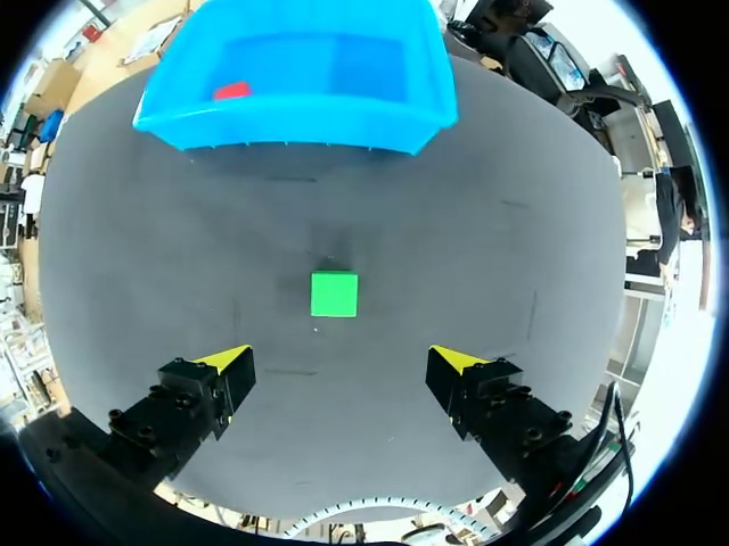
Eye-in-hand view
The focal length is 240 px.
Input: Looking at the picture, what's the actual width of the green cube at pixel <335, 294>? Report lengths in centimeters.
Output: It measures about 3.1 cm.
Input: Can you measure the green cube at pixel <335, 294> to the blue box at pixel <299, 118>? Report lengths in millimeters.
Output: Around 117 mm.
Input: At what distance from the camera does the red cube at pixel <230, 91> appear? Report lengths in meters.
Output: I'd estimate 0.137 m.
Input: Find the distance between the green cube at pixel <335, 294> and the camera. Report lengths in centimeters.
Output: Close to 15.6 cm.
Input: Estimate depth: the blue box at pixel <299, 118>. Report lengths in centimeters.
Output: It's roughly 13.1 cm from the lens.
